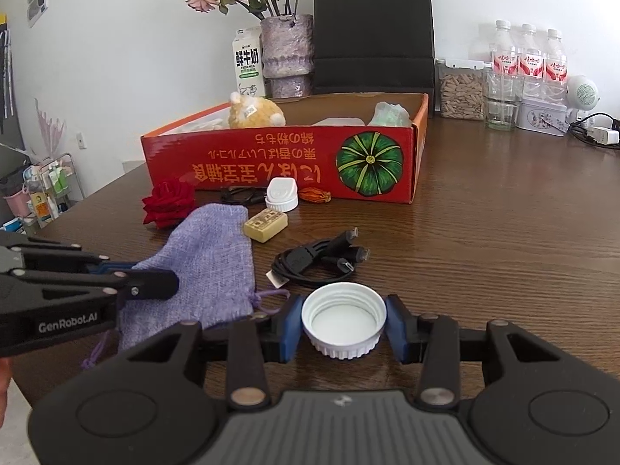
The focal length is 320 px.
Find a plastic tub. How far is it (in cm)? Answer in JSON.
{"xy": [344, 316], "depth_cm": 14.5}
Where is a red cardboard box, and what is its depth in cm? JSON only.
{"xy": [349, 161], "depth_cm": 28.2}
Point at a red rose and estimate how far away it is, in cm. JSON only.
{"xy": [169, 204], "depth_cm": 26.9}
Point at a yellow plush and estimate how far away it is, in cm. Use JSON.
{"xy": [248, 111], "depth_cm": 29.0}
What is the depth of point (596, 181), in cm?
32.5
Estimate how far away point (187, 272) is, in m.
0.21
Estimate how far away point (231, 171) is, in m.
0.32
